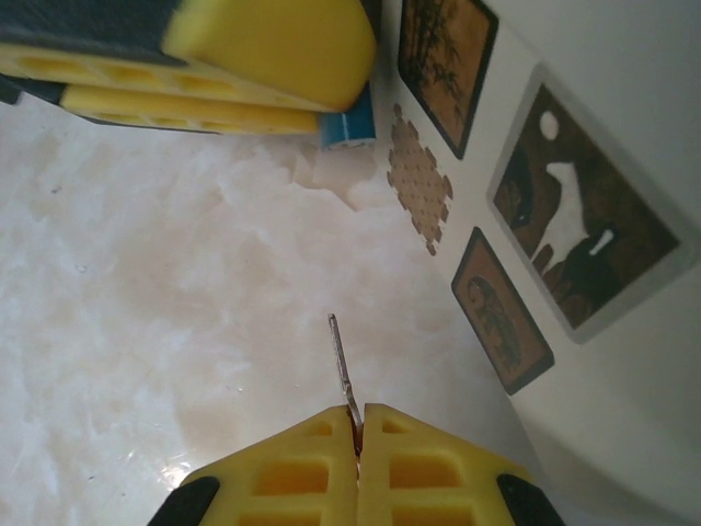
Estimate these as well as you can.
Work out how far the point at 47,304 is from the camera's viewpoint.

20 centimeters

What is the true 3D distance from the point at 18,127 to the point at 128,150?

9 centimeters

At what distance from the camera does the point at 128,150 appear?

22 centimeters

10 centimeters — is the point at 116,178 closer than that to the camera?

No

